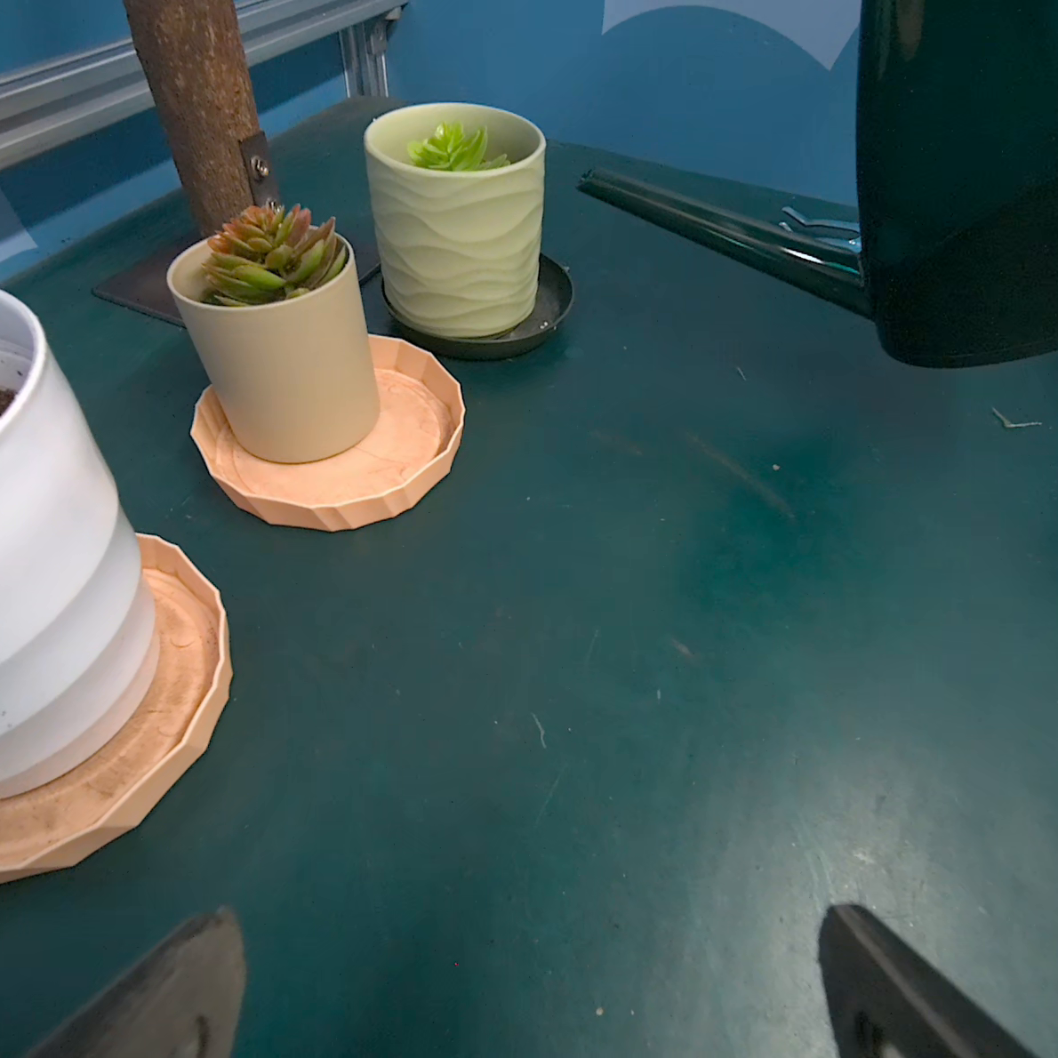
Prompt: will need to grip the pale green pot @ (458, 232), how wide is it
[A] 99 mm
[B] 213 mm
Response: [A] 99 mm

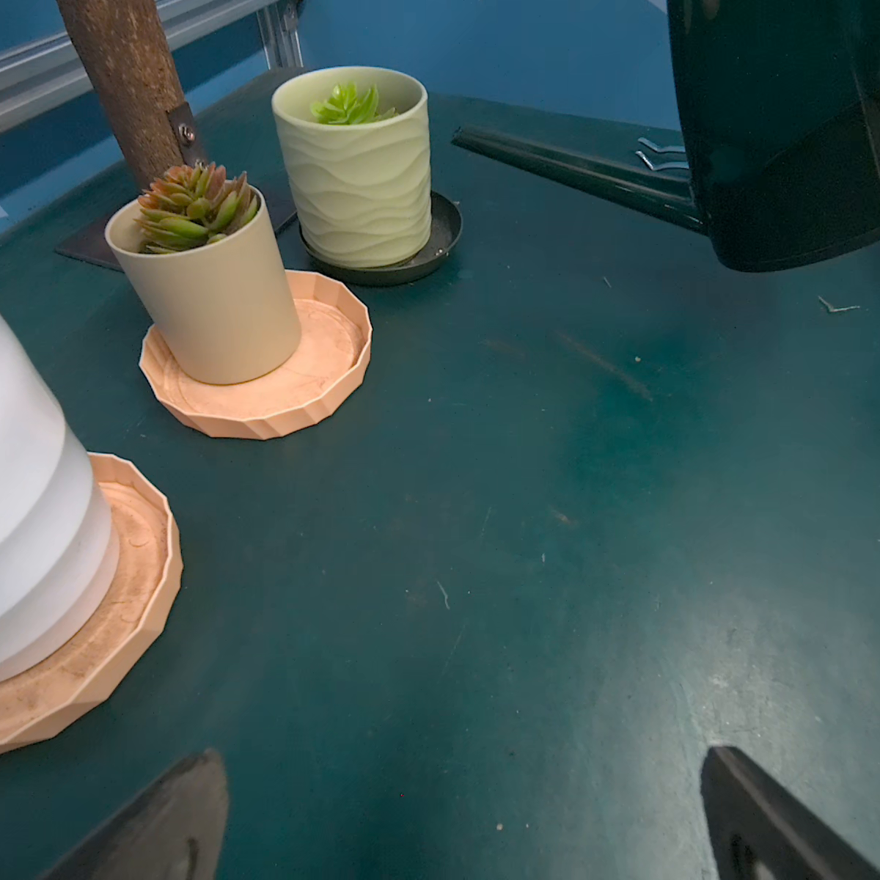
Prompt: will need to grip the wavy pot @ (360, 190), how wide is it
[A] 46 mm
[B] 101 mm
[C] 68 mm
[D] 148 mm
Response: [B] 101 mm

